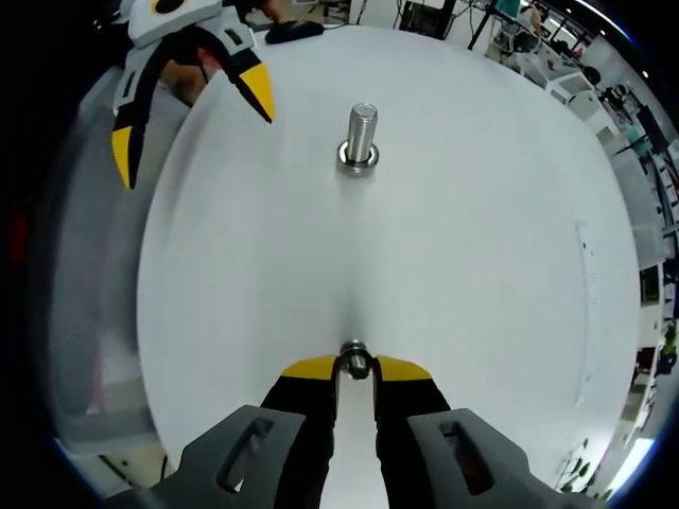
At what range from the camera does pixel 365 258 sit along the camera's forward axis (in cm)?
17.6

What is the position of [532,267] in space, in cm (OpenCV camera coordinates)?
(20.1, 0.9, 18.5)

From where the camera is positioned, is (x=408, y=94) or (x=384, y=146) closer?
(x=384, y=146)

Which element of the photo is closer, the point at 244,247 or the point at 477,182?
the point at 244,247

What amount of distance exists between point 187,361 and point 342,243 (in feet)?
0.574

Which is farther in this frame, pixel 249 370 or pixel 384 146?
pixel 384 146

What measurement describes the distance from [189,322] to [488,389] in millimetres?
280

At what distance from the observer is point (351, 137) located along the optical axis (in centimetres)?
15.3

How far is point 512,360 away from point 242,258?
0.271 metres

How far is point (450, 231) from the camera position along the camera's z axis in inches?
7.30

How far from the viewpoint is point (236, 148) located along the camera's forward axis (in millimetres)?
192

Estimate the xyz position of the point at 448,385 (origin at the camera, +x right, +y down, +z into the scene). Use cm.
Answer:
(8.6, 10.8, 15.7)

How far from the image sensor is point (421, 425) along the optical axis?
0.166 ft

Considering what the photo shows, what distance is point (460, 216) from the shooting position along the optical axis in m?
0.189

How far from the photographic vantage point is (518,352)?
6.51 inches

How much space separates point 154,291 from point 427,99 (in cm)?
38.2

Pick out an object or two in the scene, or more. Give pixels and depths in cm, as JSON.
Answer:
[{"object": "small washer", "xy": [353, 363], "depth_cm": 12.3}, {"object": "large bolt", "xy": [360, 136], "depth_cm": 14.6}]

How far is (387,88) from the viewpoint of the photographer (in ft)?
0.732
